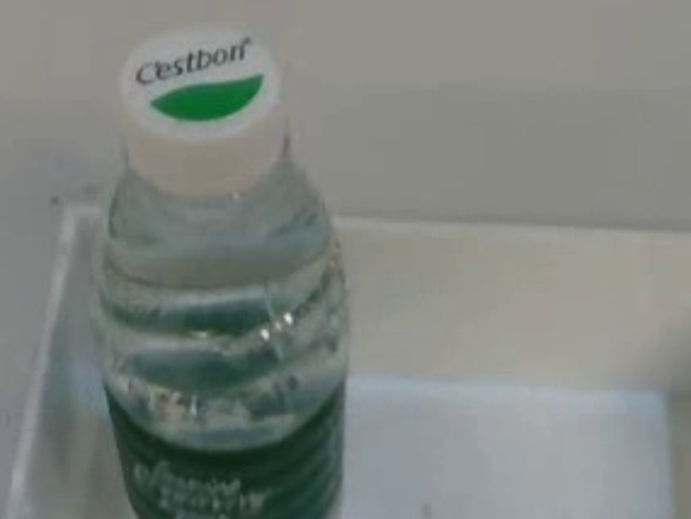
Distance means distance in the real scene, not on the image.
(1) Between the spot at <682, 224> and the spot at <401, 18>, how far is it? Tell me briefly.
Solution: Close to 0.135 metres.
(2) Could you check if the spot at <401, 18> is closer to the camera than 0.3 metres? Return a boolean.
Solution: False
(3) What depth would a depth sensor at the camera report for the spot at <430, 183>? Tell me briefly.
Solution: I'd say 0.513 metres.
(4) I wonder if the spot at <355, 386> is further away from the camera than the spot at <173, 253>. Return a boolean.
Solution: True
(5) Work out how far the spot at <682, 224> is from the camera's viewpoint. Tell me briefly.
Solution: About 0.503 metres.
